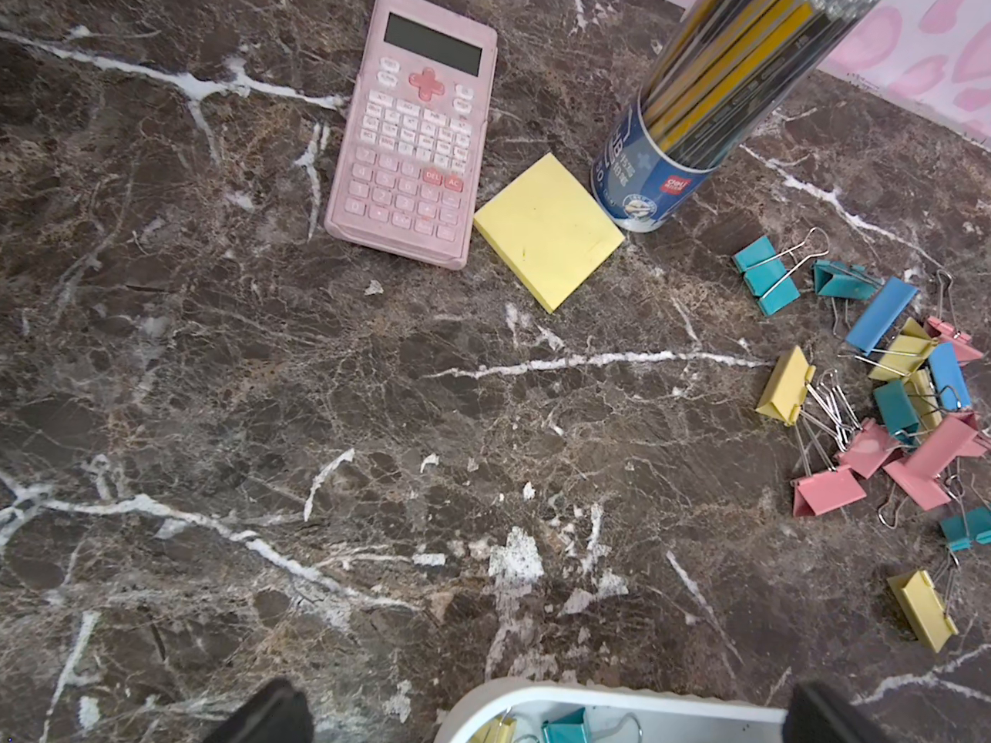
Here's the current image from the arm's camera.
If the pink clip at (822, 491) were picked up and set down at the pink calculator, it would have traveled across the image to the left.
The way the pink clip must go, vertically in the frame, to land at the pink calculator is up.
